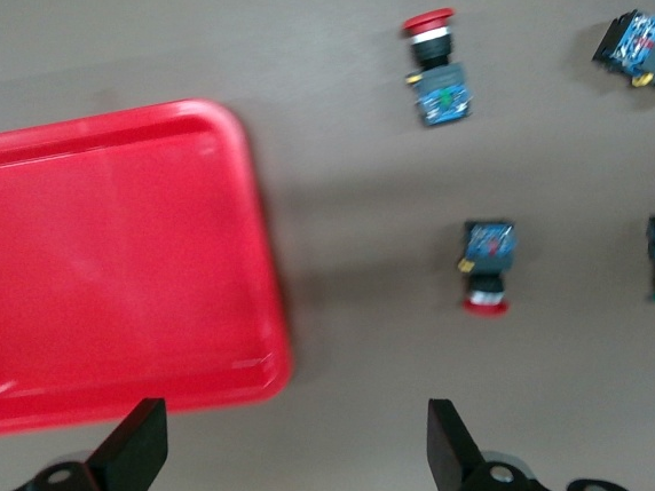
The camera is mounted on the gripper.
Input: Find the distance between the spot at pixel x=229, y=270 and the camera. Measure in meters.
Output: about 0.390 m
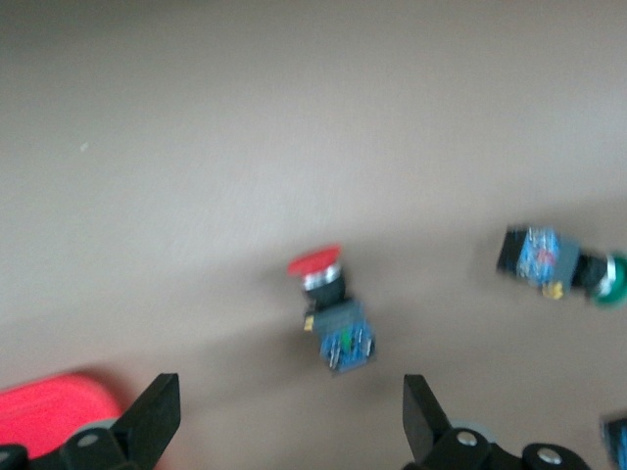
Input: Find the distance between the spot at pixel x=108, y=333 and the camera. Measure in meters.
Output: about 0.270 m
